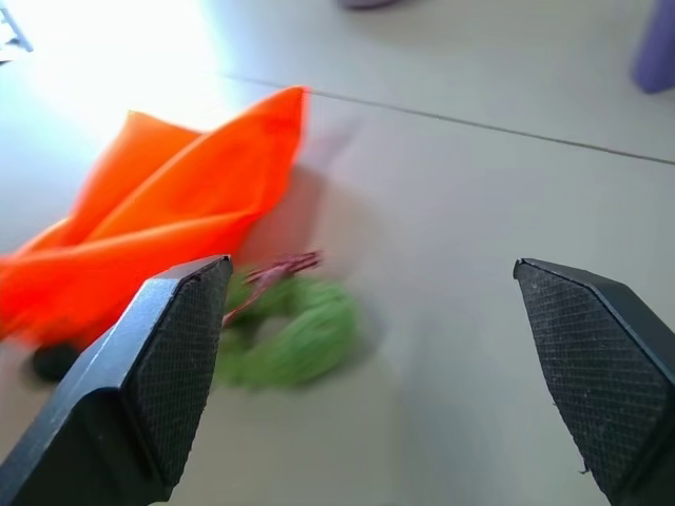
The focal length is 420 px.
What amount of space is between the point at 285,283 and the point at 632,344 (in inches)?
5.40

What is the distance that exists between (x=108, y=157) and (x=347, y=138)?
0.489ft

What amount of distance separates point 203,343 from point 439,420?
0.330 feet

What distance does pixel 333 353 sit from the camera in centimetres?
16.2

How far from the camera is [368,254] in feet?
0.678

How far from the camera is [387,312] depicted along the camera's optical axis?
181 mm

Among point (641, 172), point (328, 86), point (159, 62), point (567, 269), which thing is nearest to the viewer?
point (567, 269)

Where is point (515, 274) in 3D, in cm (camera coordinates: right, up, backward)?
(4.8, -0.6, -10.9)

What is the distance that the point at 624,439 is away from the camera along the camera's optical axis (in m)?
0.063

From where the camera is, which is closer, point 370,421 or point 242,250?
point 370,421

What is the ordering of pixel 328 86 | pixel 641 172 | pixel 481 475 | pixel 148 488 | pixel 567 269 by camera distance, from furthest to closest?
1. pixel 328 86
2. pixel 641 172
3. pixel 481 475
4. pixel 567 269
5. pixel 148 488

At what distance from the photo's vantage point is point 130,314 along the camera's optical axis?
6.9 centimetres

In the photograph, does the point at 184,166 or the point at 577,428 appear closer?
the point at 577,428

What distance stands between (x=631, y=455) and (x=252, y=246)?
0.646ft

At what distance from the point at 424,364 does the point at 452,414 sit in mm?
22

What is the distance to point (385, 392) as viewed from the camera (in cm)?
15.9

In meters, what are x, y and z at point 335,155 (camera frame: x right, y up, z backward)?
(0.002, 0.063, -0.270)

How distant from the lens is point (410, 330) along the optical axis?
173 mm

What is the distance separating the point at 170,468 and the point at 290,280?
11.9 cm

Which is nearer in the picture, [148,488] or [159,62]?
[148,488]

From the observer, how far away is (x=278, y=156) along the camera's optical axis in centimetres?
23.0

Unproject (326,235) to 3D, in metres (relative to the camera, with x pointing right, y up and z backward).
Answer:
(-0.003, 0.009, -0.223)

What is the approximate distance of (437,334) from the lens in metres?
0.169
